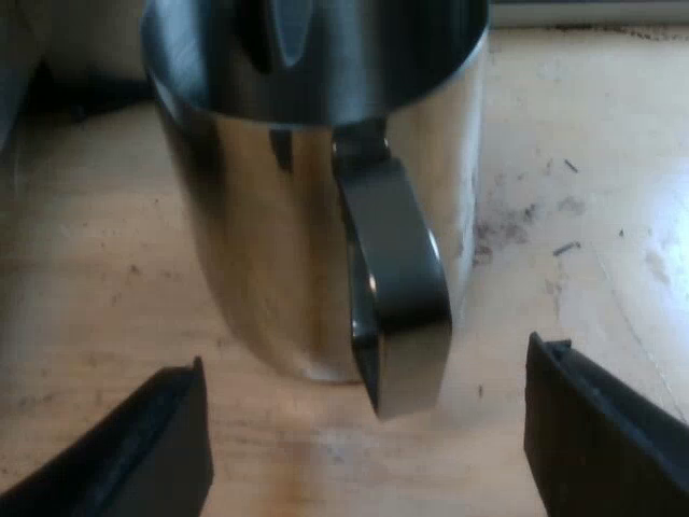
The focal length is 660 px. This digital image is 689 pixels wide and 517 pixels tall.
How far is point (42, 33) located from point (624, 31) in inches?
9.18

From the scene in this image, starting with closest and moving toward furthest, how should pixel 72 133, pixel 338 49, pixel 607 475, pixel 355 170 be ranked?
pixel 607 475
pixel 355 170
pixel 338 49
pixel 72 133

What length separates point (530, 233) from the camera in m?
0.218

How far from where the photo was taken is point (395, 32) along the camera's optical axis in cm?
17.7

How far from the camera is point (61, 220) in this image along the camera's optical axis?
23.0 cm

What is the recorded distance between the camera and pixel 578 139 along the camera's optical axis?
0.800 feet

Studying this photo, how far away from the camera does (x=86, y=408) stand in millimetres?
187

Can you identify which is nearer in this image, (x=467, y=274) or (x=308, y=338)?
(x=308, y=338)

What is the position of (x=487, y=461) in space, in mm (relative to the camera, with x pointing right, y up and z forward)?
(35, -50, 172)

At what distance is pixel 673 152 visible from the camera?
23.8cm

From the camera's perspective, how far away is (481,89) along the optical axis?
0.141 m

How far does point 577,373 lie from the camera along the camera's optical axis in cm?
10.0

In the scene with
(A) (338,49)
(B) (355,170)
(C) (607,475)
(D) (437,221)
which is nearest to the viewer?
(C) (607,475)

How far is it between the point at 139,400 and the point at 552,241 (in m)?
0.154

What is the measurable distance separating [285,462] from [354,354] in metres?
0.036

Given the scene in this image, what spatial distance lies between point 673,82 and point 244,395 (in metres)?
0.205

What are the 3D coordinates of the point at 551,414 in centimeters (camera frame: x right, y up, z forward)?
(3.2, -2.3, 10.7)

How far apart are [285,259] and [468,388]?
0.072 m

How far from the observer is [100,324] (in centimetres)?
20.4

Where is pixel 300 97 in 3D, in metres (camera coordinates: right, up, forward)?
(-0.016, 0.051, 0.193)

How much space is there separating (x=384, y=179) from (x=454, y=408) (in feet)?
0.284

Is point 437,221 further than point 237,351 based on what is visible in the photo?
No

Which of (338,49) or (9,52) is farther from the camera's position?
(9,52)
